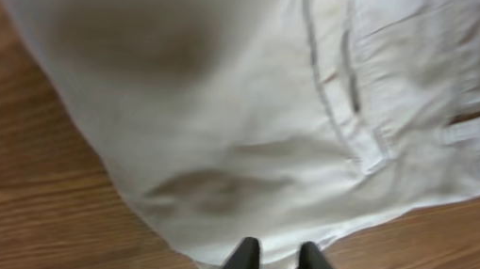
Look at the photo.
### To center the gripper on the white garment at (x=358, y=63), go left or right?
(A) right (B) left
A

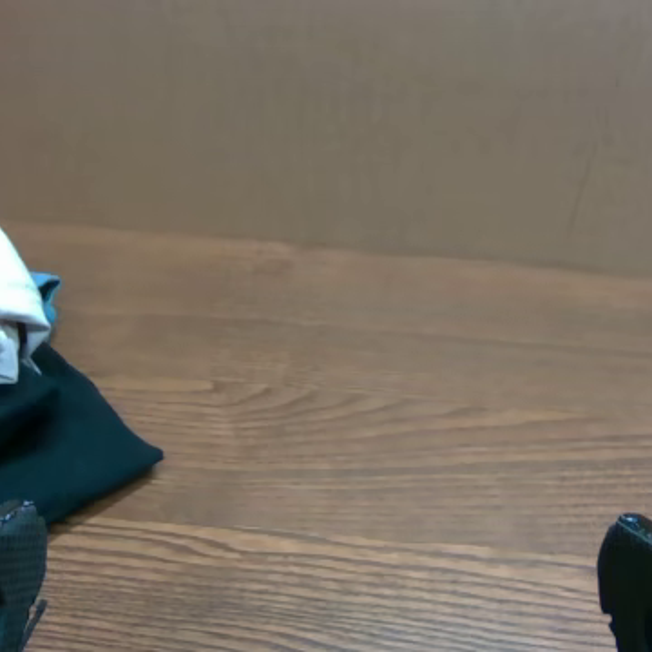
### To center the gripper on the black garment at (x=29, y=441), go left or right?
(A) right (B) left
B

